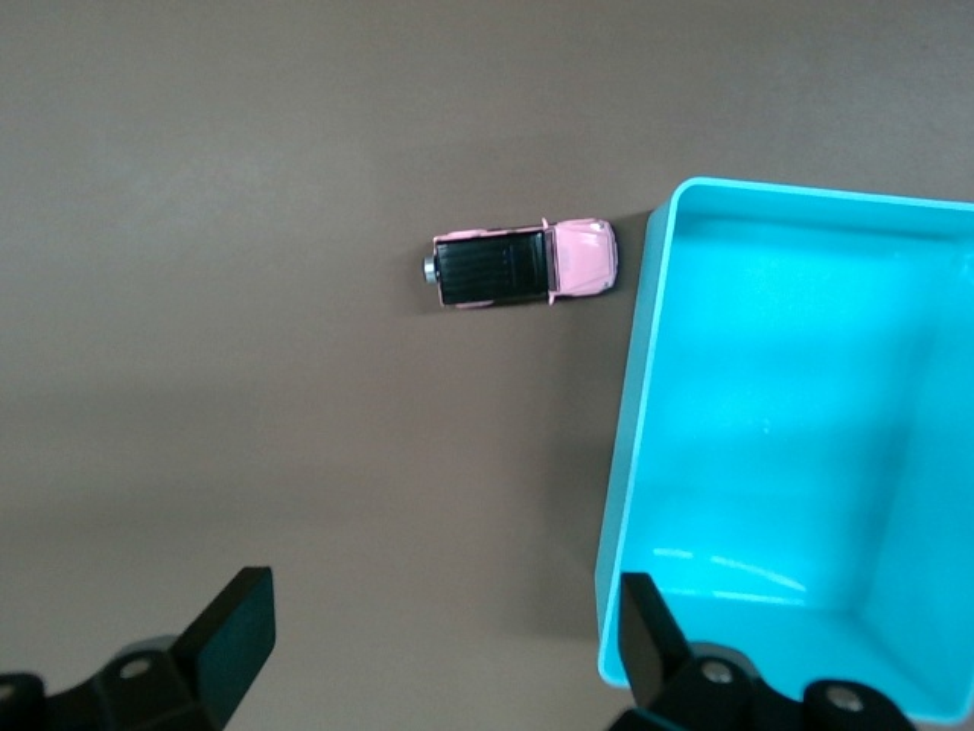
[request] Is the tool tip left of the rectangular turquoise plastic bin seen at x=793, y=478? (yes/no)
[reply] Yes
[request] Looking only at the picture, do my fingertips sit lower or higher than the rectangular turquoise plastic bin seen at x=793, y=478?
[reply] Lower
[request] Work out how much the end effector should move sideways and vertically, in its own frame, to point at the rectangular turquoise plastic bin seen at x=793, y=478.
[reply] 245mm to the right; 58mm down
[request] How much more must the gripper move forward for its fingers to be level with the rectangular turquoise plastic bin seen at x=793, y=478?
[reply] 277mm
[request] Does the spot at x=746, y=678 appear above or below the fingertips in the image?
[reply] Below
